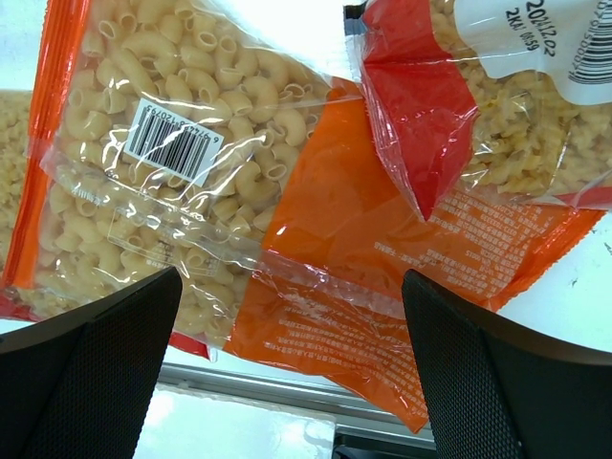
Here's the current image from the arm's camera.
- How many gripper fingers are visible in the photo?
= Two gripper fingers are visible.
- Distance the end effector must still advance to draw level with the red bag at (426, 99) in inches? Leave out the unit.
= 2.0
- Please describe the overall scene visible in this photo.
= Several clear plastic packages of dry pasta, with orange or red sections, lie overlapping on a pale surface. Two dark gripper fingers extend into the view from the lower left and lower right.
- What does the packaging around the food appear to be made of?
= Thin, flexible plastic film.
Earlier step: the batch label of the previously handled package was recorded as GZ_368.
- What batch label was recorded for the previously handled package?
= The recorded batch label was GZ_368.
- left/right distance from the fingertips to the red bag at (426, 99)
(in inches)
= 2.1 right
